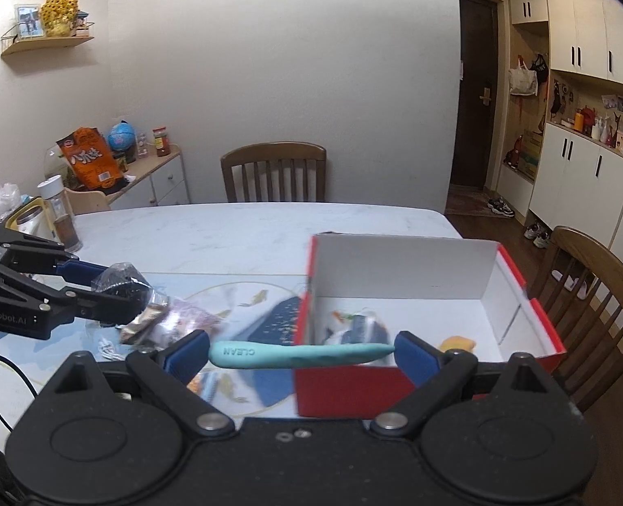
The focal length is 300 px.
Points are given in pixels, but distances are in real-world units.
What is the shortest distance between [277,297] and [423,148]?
1119 millimetres

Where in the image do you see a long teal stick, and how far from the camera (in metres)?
(298, 354), 0.132 metres

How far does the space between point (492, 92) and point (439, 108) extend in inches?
77.96

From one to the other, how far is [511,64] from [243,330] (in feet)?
10.56

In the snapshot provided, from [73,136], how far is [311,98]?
936mm

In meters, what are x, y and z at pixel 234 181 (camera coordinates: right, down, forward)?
(-0.341, -0.320, 1.296)

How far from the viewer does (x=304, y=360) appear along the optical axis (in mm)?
132

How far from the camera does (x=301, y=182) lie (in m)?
1.35

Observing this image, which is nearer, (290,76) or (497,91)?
(290,76)

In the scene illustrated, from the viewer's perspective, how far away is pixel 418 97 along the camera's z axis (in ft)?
3.73

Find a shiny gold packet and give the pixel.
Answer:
[145, 325]

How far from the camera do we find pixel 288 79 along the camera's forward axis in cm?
112.7

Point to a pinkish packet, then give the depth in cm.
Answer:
(188, 317), 36.7 cm

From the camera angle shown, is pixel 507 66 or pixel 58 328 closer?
pixel 58 328

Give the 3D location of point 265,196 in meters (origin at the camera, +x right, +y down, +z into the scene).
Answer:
(-0.213, -0.261, 1.371)

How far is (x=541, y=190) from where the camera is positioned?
6.350 ft

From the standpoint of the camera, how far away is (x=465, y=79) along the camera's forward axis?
2.31m

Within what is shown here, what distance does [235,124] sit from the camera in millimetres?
1239

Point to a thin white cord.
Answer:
(107,345)

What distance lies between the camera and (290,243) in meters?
0.60

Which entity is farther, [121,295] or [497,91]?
[497,91]
